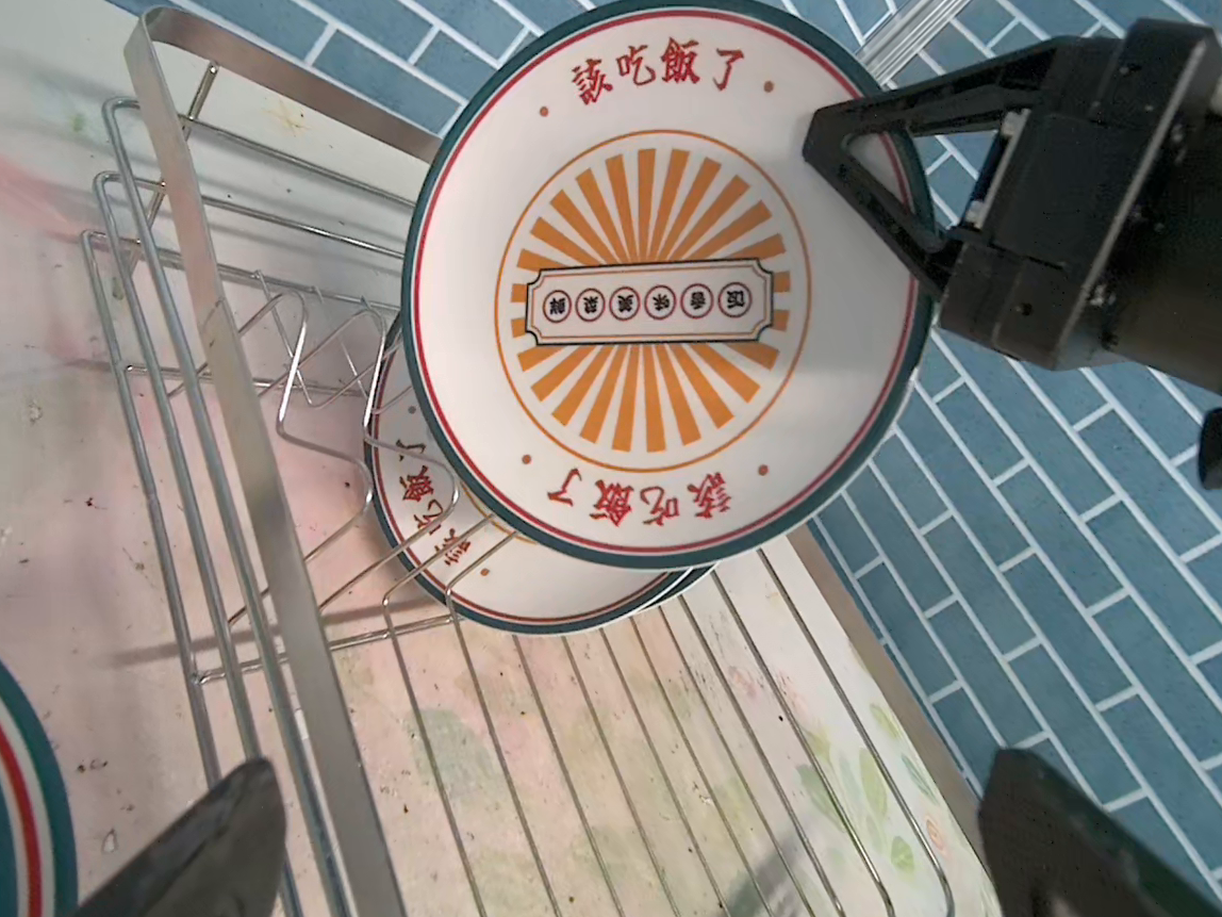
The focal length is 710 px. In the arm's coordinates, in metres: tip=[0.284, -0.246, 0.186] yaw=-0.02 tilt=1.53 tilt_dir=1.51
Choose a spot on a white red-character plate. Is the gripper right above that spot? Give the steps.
White red-character plate: pixel (513, 584)
Going straight down, the gripper lands: below the picture
Gap right in the picture ~ 0.059 m
Gap up in the picture ~ 0.160 m
Picture right, in the arm's axes = (cos(yaw), sin(yaw)) = (cos(-0.02), sin(-0.02)) = (1.000, -0.020)
Picture up, in the arm's axes = (-sin(yaw), cos(yaw)) = (0.020, 1.000)
Move = gap right * picture right + gap up * picture up = 0.059 * (1.000, -0.020) + 0.160 * (0.020, 1.000) = (0.062, 0.159) m
Goal = tip + move = (0.284, -0.246) + (0.062, 0.159) = (0.346, -0.087) m
Length of the move = sqrt(0.062**2 + 0.159**2) = 0.171 m
Lined up (within 0.02 m)? 0.171 >= 0.02, so no
